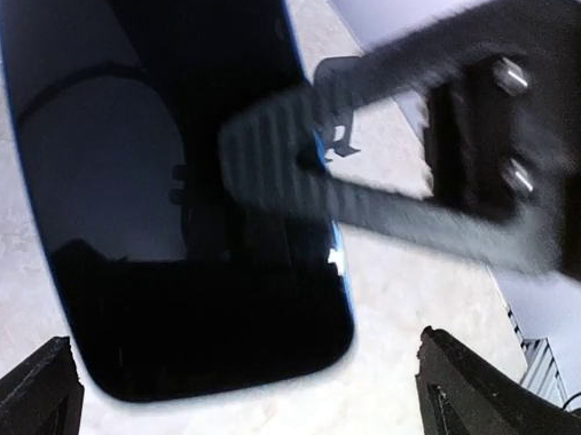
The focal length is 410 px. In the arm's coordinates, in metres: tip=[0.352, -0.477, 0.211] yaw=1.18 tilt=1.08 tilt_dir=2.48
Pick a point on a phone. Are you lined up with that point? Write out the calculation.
Phone: at (146, 25)
Spot straight below the gripper: (248, 360)
Error right in the picture ≈ -0.042 m
Error up in the picture ≈ 0.065 m
Picture right, in the arm's axes = (cos(yaw), sin(yaw)) = (cos(1.18), sin(1.18)) = (0.381, 0.925)
Picture up, in the arm's axes = (-sin(yaw), cos(yaw)) = (-0.925, 0.381)
Move = error right × picture right + error up × picture up = -0.042 × (0.381, 0.925) + 0.065 × (-0.925, 0.381) = (-0.076, -0.014) m
Goal = tip + move = (0.352, -0.477) + (-0.076, -0.014) = (0.276, -0.491) m
Length of the move = √((-0.076)² + (-0.014)²) = 0.077 m
Lined up (within 0.02 m)? 0.077 ≥ 0.02, so no
